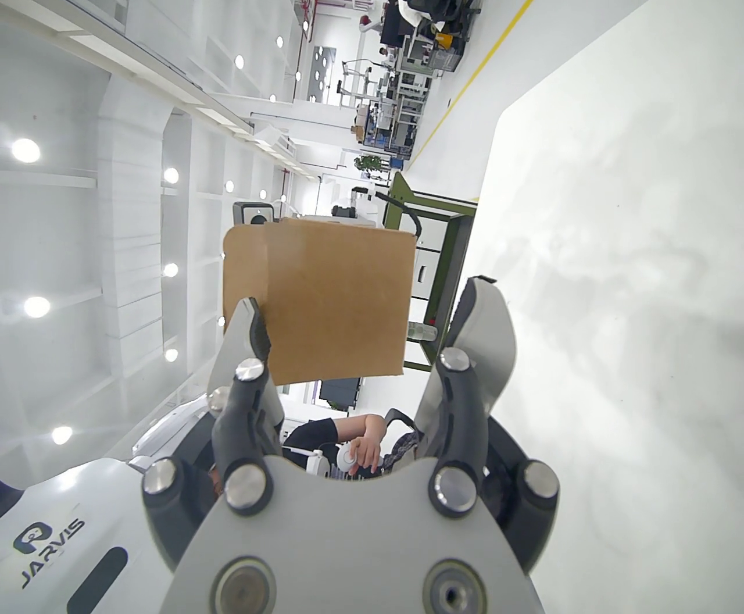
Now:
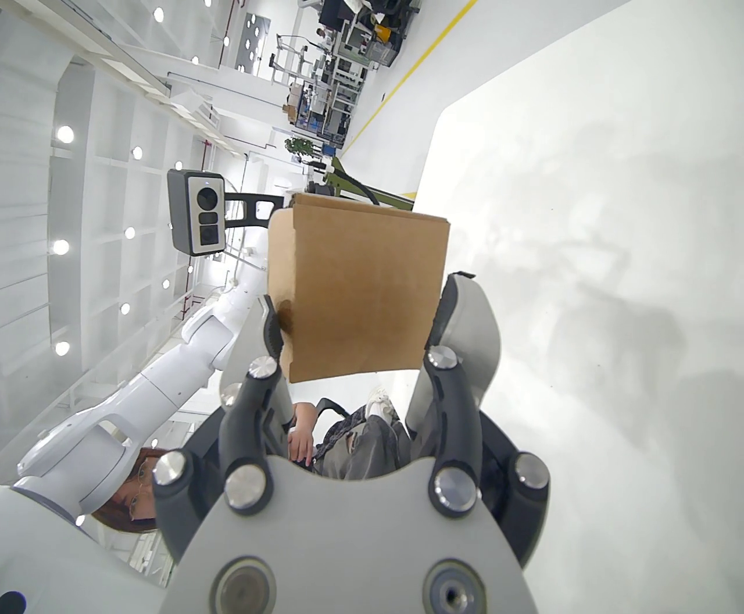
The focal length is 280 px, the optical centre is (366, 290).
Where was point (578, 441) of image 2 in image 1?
[647, 466]
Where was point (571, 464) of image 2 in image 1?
[639, 491]
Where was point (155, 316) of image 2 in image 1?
hidden
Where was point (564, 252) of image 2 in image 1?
[632, 256]
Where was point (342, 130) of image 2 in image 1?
[408, 141]
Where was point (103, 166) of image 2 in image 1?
[202, 199]
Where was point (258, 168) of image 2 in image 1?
[330, 188]
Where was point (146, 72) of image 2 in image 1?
[232, 115]
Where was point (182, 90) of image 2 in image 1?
[263, 127]
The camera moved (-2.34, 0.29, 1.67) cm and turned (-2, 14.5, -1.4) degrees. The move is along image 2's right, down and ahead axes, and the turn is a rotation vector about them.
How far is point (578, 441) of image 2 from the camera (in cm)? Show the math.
In image 1: (647, 466)
Lens distortion: too large to triangulate
Depth by eye ≈ 21.8 cm
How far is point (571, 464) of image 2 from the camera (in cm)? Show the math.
In image 1: (639, 491)
Lens distortion: too large to triangulate
Depth by eye ≈ 21.8 cm
